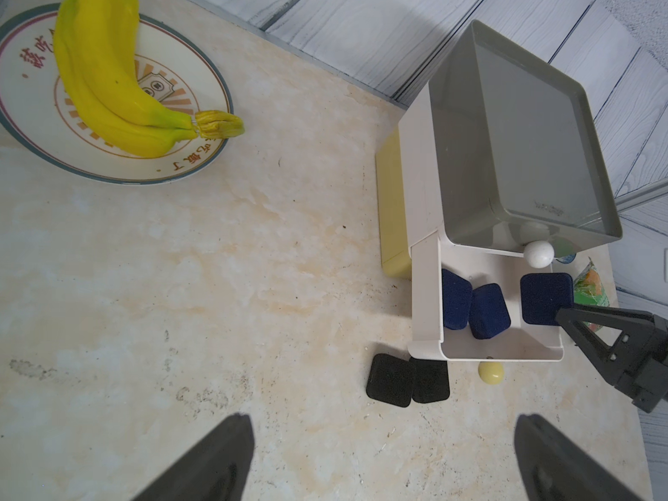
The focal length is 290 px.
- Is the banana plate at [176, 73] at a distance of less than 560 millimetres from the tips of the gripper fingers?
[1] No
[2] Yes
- 2
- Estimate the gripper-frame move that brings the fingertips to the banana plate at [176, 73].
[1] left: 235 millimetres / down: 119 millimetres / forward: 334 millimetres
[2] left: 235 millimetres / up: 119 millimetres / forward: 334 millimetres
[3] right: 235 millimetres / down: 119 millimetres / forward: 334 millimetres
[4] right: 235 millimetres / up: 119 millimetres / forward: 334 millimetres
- 2
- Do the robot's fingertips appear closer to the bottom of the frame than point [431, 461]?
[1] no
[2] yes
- 1
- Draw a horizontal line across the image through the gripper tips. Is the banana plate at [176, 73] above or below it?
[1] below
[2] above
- 2
